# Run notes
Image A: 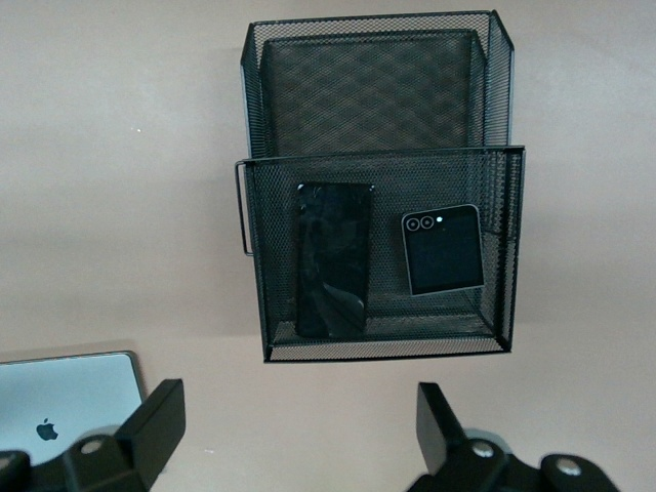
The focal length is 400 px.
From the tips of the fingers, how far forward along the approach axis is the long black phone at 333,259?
Something like 0.222 m.
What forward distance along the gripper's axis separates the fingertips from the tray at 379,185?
Estimated 0.223 m.
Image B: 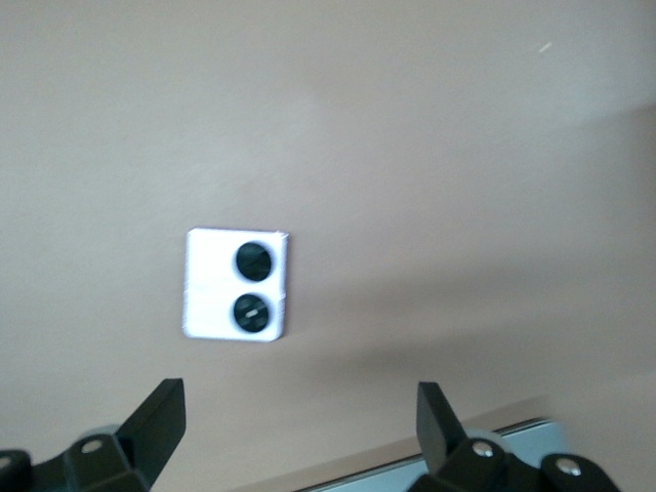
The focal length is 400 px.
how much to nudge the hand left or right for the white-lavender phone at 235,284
From here, 0.062 m left.
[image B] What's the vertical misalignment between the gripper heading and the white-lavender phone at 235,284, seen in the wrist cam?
Nudge it 0.014 m up.
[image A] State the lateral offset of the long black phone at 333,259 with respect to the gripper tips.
0.016 m right.
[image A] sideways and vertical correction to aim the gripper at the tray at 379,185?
Jog 0.059 m right and 0.094 m up.
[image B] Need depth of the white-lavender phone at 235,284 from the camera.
I'd estimate 0.311 m.
